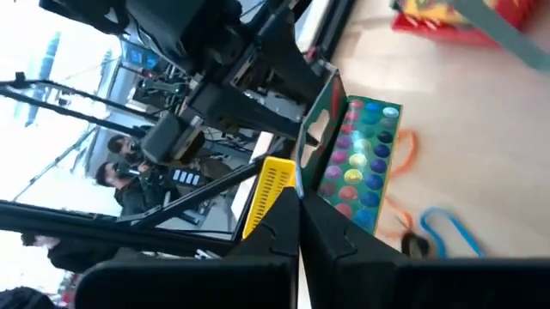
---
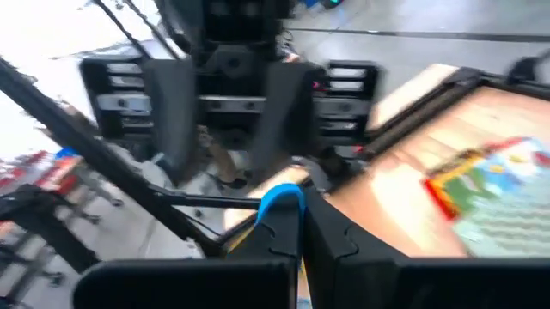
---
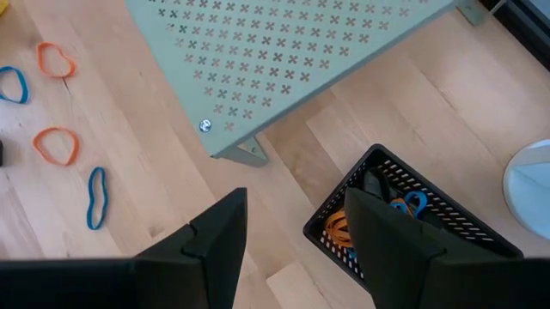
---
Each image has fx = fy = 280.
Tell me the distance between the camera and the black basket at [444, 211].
10.6 in

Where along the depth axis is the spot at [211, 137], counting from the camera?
8.0 in

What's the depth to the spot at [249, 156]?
10.2 in

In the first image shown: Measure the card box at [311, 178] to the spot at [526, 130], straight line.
8.9 in

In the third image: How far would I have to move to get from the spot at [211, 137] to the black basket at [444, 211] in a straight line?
9.1 in

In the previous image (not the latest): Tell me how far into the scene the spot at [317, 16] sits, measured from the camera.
210.4 in

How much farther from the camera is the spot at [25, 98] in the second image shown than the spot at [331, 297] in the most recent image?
6.5 in

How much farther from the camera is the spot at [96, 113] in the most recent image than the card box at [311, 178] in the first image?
10.3 in

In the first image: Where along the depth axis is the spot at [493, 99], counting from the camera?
10.1 in

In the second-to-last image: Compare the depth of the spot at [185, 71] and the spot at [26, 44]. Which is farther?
the spot at [26, 44]

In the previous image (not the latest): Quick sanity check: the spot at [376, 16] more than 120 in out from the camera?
yes

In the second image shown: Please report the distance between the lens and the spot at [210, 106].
6.9 in

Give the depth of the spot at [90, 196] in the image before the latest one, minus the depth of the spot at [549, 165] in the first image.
172.5 in

